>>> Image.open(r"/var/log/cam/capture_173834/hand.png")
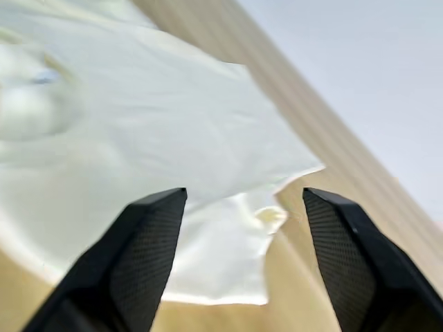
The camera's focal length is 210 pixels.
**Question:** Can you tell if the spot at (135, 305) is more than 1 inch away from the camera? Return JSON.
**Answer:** {"value": true}

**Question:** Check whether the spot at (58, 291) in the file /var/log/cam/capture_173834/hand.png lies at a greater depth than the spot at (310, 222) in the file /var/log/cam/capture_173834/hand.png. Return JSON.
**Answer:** {"value": false}

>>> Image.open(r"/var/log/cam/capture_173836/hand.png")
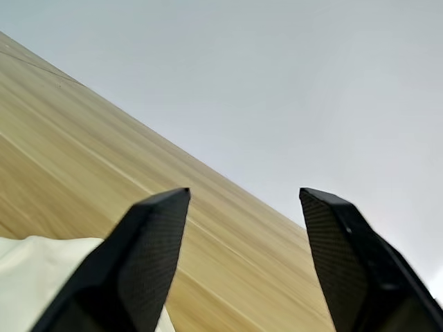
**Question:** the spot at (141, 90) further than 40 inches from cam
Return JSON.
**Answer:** {"value": false}

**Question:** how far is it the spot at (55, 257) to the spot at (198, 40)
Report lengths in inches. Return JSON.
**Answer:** {"value_in": 19.8}

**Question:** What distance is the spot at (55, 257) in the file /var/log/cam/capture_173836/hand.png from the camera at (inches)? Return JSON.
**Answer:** {"value_in": 7.8}

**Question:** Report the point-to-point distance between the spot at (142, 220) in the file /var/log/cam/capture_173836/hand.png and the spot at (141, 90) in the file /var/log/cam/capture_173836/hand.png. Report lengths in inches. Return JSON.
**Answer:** {"value_in": 22.7}

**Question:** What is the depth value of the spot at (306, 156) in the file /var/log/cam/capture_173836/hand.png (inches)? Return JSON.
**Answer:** {"value_in": 21.0}

